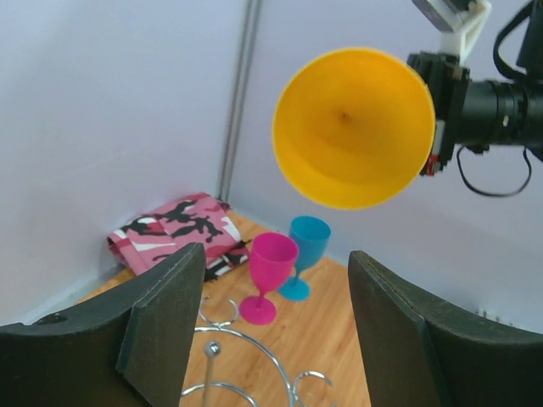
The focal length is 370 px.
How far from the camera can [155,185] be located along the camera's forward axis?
2.599ft

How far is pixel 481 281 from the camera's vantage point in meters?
0.84

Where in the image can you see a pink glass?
(271, 271)

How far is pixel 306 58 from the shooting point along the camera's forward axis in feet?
2.69

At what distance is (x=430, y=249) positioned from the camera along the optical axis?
86.6 cm

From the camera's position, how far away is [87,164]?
60.7 cm

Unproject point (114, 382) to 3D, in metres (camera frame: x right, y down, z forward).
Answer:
(-0.030, 0.034, 0.069)

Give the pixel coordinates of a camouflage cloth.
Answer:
[173,229]

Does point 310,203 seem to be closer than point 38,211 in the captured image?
No

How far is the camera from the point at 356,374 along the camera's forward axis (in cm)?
64.7

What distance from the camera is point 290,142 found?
0.666ft

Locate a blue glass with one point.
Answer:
[307, 249]

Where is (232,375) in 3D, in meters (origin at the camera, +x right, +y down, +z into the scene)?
(-0.065, 0.284, 0.601)

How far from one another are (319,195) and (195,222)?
0.62 meters

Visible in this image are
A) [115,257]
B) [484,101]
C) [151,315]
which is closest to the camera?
[151,315]

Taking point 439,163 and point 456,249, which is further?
point 456,249

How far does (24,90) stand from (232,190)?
636 millimetres

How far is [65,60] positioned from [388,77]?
487 millimetres

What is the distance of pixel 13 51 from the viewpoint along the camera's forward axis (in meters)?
0.44

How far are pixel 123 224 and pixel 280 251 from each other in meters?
0.33
